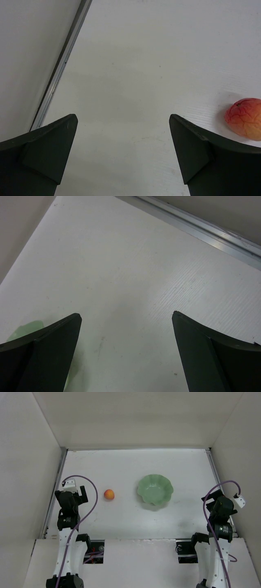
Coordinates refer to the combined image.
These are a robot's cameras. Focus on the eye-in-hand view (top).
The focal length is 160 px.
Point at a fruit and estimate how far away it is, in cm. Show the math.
Pixel: (245, 118)
Opposite edges: (242, 99), (242, 136)
Apparent size = 136 - 99 = 37 px
Physical size ≈ 5.7 cm
Distance from the camera = focal length * physical size / apparent size = 160 * 5.7 / 37 = 24.6 cm
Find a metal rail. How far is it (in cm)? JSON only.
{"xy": [61, 65], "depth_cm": 35.8}
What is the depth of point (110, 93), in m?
0.314
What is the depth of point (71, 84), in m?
0.328
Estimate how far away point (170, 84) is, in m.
0.306
